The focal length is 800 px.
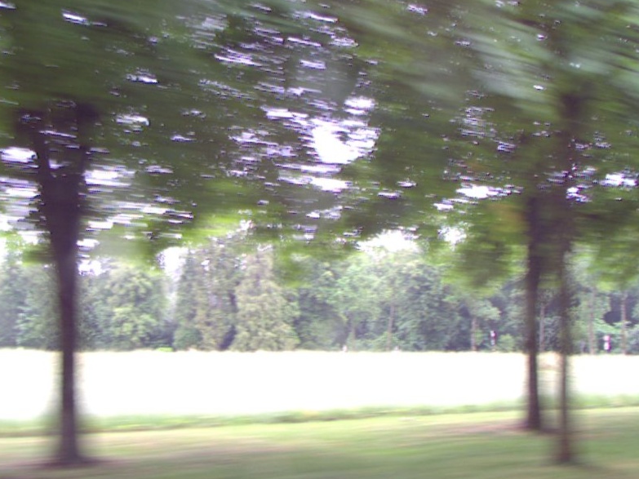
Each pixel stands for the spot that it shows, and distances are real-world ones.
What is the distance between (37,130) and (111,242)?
4.31m

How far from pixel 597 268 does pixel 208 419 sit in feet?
38.2

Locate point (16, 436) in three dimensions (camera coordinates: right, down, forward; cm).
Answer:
(-577, 359, 1448)

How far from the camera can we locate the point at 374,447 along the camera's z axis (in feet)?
43.1

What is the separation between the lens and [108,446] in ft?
43.6

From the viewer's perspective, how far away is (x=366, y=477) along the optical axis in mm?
9166

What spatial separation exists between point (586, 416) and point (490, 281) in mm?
4420

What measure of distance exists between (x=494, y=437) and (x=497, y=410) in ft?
23.8

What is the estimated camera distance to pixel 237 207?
16.0 meters

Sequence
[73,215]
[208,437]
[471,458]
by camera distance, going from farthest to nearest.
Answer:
[208,437] > [73,215] > [471,458]

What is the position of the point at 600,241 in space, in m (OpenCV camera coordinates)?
(6.88, 0.11, 21.31)

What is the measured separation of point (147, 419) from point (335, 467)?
9.32m

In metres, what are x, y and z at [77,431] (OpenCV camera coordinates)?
(-3.56, 2.70, 11.30)

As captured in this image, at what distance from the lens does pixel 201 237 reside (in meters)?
17.1

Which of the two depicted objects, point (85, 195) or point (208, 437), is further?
point (208, 437)

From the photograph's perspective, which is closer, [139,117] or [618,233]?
[139,117]

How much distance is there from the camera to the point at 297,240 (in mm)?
15163

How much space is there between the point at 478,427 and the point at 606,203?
690 cm

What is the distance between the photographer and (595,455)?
36.6 feet

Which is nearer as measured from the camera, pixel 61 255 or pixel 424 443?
pixel 61 255

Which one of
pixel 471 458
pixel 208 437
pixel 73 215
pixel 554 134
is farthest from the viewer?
pixel 208 437

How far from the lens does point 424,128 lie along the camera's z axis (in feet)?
29.8

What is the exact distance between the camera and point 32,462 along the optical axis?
10.7 metres
